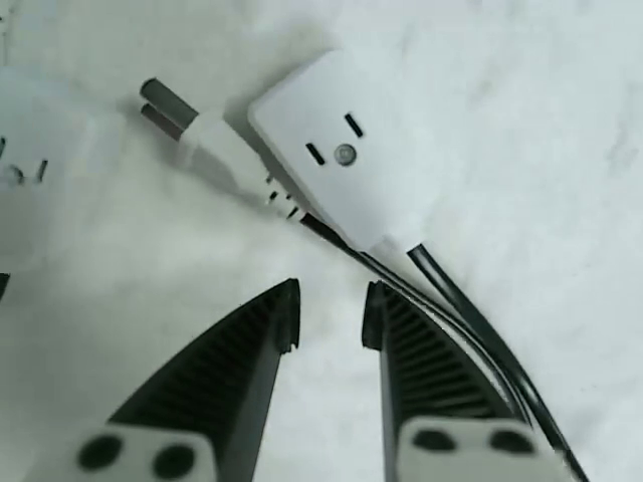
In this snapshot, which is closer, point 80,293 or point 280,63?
point 280,63

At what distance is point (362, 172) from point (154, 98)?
0.063 meters

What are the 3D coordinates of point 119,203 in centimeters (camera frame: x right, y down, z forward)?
(-6.3, -1.0, 14.5)

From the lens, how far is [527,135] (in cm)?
13.4

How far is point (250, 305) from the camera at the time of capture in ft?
0.400

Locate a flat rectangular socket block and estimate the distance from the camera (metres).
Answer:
(342, 141), 0.134 metres

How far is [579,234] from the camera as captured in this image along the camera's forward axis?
0.461 ft

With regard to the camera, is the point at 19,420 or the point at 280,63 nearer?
the point at 280,63

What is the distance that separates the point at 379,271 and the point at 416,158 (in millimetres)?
37

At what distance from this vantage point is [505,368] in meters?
0.151

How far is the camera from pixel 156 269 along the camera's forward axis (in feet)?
0.492

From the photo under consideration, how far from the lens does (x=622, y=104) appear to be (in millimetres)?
131

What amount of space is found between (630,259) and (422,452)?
10.8 cm

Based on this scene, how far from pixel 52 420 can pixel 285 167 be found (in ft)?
0.417

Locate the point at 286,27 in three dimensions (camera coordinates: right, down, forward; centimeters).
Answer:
(-0.8, -5.9, 13.0)

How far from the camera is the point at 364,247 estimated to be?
142 millimetres

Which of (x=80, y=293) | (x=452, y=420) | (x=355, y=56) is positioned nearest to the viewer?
(x=452, y=420)

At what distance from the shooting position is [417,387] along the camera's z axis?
9.2cm
